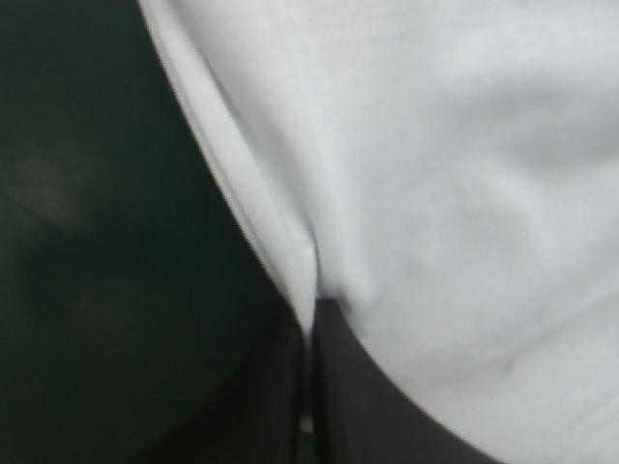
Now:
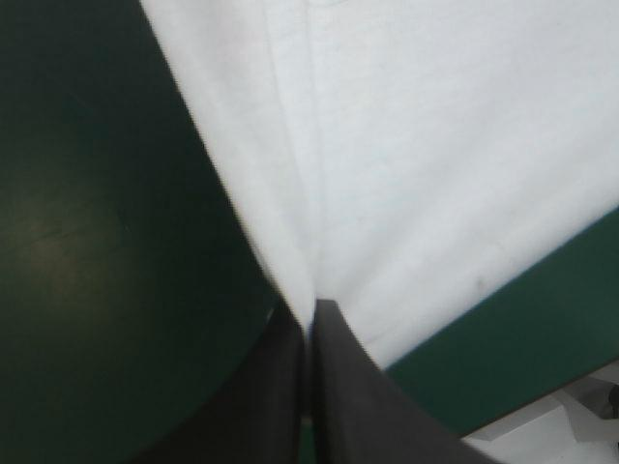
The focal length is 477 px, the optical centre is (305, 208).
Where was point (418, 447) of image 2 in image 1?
on the gripper
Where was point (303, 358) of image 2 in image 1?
on the gripper
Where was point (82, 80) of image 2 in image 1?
[23, 180]
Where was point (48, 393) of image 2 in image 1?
out of view
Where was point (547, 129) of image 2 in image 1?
out of view
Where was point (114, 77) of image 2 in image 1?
[79, 171]
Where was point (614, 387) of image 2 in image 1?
out of view
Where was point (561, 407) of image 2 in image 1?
out of view
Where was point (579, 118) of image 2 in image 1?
out of view
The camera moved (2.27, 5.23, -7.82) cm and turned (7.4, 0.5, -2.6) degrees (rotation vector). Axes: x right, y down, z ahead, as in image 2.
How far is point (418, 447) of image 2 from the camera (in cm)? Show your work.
In image 1: it moves with the camera, so can't triangulate
Depth ≈ 6.1 cm
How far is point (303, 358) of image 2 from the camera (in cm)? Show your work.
In image 1: it moves with the camera, so can't triangulate
Depth ≈ 10.2 cm
